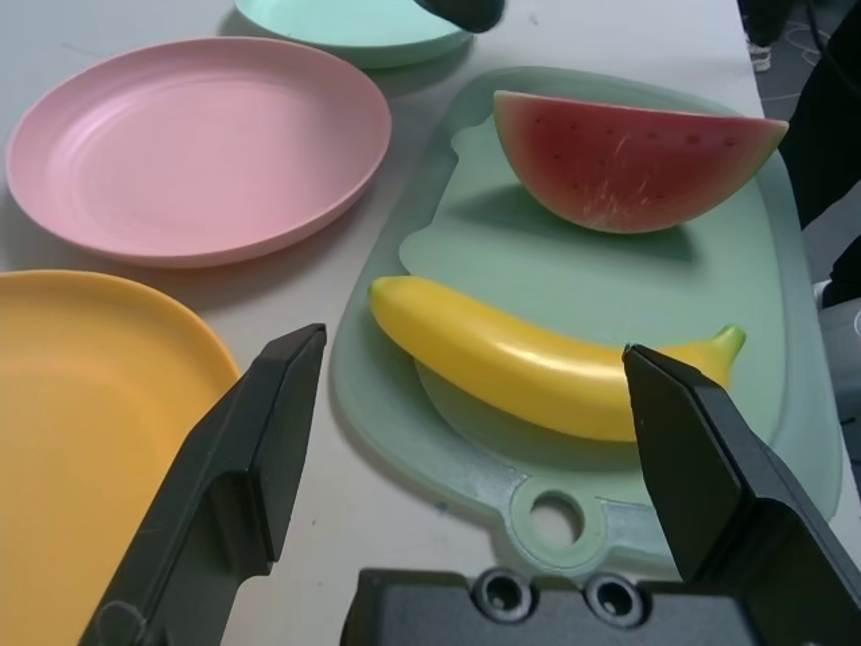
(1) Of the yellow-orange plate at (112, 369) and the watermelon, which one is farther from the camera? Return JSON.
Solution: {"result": "watermelon"}
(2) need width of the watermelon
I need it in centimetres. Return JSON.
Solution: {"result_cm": 6.2}
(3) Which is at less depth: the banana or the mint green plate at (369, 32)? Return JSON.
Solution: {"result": "banana"}
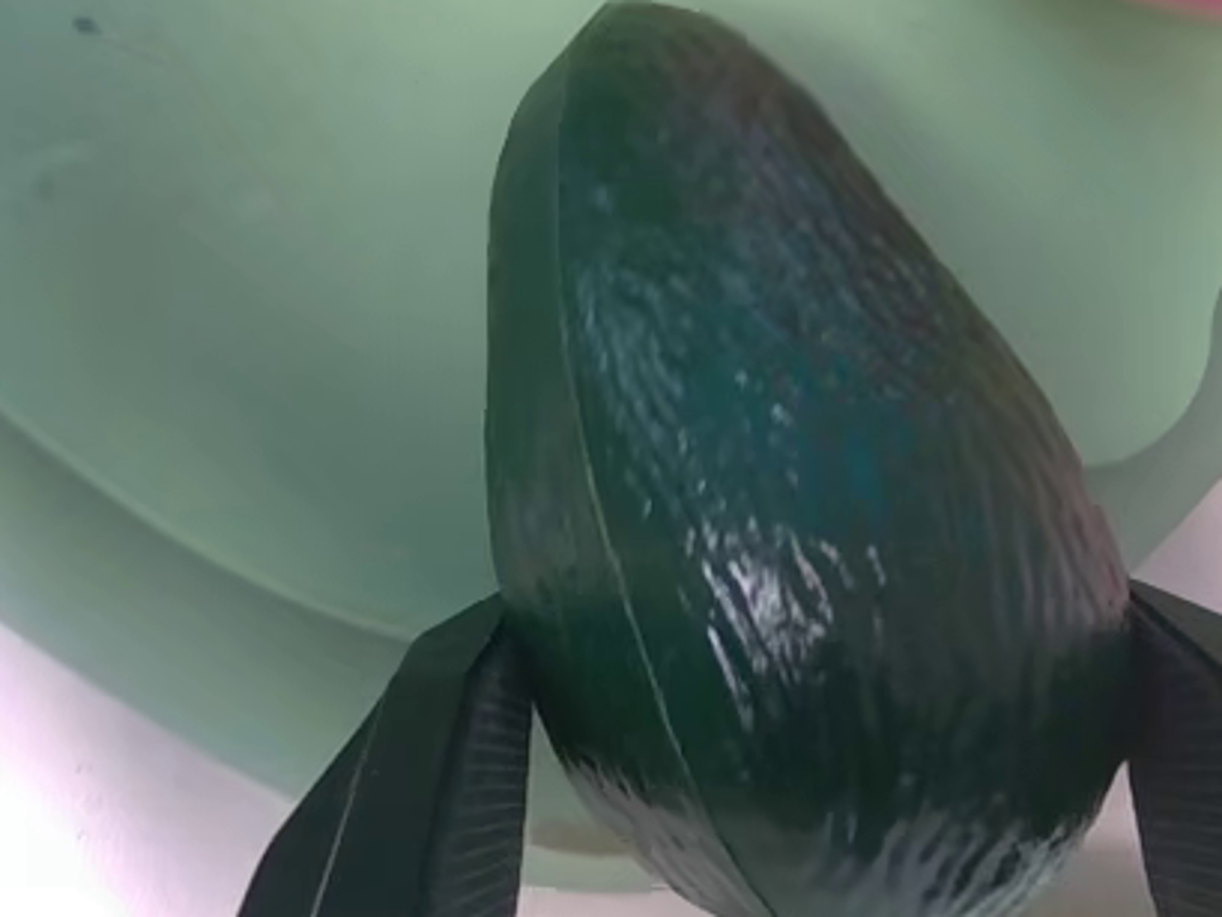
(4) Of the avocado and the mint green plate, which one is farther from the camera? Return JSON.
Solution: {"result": "mint green plate"}
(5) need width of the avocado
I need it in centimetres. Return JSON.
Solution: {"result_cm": 5.2}
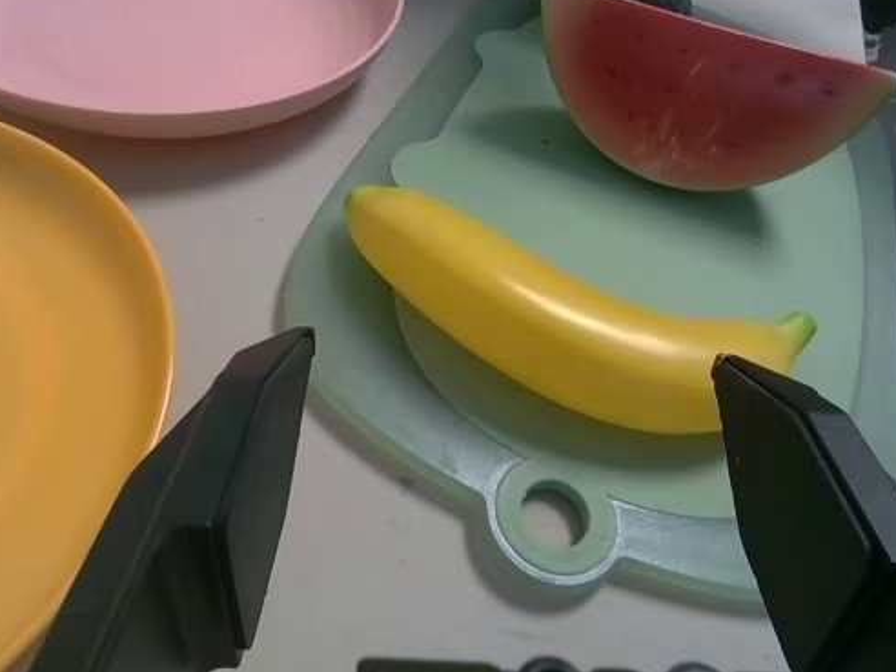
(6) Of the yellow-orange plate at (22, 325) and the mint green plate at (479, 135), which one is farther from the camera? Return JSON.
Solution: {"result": "mint green plate"}
